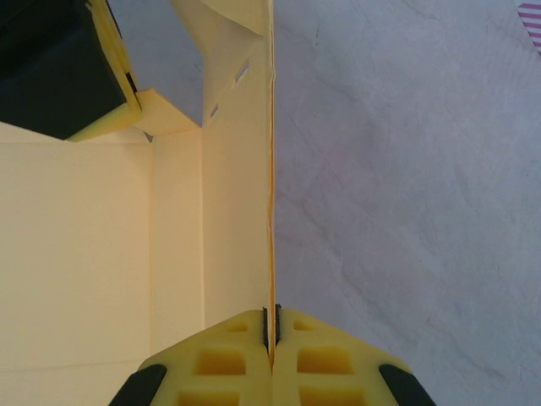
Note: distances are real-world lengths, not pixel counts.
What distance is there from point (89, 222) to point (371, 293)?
0.216m

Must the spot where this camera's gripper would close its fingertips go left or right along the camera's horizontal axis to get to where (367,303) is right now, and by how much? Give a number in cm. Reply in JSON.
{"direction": "right", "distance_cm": 8.1}

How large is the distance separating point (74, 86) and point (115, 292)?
12.6 cm

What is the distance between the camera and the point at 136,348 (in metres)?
0.207

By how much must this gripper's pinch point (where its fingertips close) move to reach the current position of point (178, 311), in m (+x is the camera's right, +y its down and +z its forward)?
(-0.057, 0.032, 0.115)

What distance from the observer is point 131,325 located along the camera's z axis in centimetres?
20.6

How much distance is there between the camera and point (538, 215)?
1.102 ft

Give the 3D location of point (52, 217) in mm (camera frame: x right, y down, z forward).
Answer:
(-129, 8, 198)

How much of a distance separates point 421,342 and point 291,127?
211 mm

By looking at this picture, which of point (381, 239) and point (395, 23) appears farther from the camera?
point (395, 23)

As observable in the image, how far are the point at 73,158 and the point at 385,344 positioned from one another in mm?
267

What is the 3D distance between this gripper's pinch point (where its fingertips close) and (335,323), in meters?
0.185

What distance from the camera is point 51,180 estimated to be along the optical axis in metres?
0.200

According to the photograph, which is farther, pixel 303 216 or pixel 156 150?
pixel 303 216

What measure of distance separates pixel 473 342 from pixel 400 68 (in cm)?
26.0

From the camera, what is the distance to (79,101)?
0.137 meters

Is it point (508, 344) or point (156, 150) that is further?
point (508, 344)

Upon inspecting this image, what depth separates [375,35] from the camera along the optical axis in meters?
0.315

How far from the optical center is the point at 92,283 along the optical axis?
200mm

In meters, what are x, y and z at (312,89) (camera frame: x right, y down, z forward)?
(0.040, -0.099, 0.287)

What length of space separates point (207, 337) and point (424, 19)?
0.382 m

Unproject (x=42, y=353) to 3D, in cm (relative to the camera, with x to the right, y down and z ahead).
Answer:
(-13.0, 8.7, 19.1)

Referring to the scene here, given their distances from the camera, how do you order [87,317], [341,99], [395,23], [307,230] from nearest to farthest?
[87,317], [307,230], [341,99], [395,23]

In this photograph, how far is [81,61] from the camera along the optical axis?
0.124 m

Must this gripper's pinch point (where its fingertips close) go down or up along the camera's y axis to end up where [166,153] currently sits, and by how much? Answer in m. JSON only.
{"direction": "up", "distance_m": 0.068}

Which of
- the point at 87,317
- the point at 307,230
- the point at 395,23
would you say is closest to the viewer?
the point at 87,317

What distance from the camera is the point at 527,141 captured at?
34.8 cm
